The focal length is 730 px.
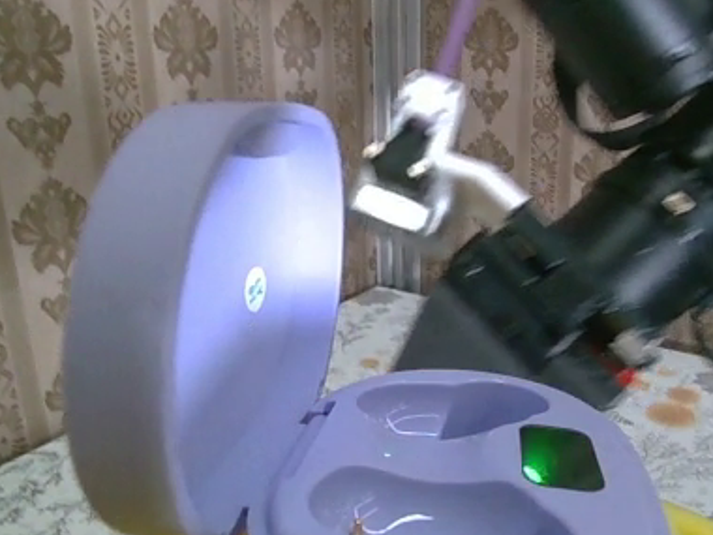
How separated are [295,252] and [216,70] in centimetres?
62.5

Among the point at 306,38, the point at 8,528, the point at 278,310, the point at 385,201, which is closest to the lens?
the point at 278,310

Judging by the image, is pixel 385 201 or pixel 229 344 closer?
pixel 229 344

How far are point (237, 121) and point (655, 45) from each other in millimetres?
204

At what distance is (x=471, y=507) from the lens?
68 mm

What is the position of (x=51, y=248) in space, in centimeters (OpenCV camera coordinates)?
(-22.9, -1.4, 58.8)

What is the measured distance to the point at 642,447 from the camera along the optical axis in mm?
536

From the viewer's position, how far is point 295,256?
0.319 feet

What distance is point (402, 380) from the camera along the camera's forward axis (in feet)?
0.316

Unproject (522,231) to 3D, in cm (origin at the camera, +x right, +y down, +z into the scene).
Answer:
(5.1, -1.1, 21.8)

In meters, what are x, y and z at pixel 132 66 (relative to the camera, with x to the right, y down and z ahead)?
(-0.178, -0.161, 0.617)

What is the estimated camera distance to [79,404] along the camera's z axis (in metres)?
0.054

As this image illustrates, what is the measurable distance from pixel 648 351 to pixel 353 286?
698 millimetres

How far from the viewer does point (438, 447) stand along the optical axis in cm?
7.7

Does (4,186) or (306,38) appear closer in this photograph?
(4,186)

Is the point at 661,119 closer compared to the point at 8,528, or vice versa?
the point at 661,119

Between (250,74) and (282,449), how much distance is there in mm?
675

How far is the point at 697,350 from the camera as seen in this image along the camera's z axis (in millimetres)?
723

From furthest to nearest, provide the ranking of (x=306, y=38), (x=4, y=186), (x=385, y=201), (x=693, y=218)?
1. (x=306, y=38)
2. (x=4, y=186)
3. (x=385, y=201)
4. (x=693, y=218)

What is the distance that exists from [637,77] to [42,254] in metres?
0.481

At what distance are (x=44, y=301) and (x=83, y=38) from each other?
0.201m

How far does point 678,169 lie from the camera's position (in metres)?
0.237

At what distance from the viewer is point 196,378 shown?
0.074m
